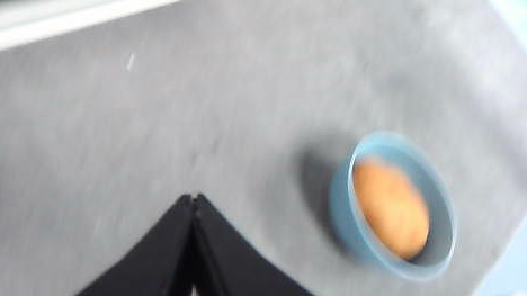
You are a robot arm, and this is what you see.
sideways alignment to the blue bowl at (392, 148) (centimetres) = 18.4 right
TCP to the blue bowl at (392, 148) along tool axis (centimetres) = 32.6
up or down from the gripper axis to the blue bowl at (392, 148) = down
